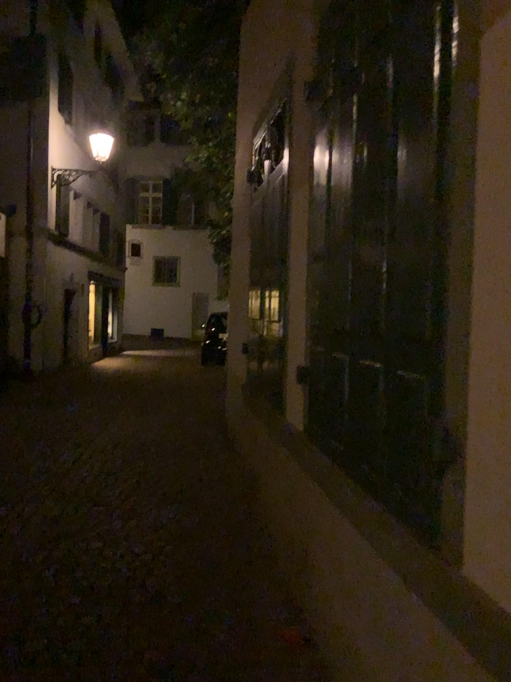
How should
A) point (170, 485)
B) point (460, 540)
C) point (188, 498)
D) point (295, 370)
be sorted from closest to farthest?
point (460, 540), point (295, 370), point (188, 498), point (170, 485)

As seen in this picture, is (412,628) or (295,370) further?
(295,370)

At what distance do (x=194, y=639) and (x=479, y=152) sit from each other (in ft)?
7.73

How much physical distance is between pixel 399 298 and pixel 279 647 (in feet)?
5.64

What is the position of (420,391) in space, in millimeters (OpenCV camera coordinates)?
(490, 171, 1675)

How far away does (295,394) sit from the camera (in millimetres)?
3168

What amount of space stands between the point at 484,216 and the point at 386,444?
0.87m

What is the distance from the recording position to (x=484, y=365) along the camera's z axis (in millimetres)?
1351

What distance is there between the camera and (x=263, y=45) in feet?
14.7

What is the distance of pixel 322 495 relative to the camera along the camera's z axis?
2.57m

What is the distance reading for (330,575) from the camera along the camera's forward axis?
243 centimetres

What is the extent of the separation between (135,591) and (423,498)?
199cm

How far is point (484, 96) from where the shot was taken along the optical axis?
52.5 inches

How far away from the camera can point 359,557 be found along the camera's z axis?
6.88 ft

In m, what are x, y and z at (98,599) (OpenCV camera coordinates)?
(-0.81, 1.38, 2.94)

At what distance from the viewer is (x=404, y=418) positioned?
1773mm

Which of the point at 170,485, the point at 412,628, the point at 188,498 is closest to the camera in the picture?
the point at 412,628

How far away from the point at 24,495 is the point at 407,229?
12.5ft

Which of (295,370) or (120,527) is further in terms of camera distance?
(120,527)

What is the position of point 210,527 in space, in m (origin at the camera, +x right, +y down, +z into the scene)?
(-0.30, 1.33, 3.89)

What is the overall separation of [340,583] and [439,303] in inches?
51.5

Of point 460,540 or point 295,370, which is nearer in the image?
point 460,540

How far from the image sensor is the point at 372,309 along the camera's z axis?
208 centimetres
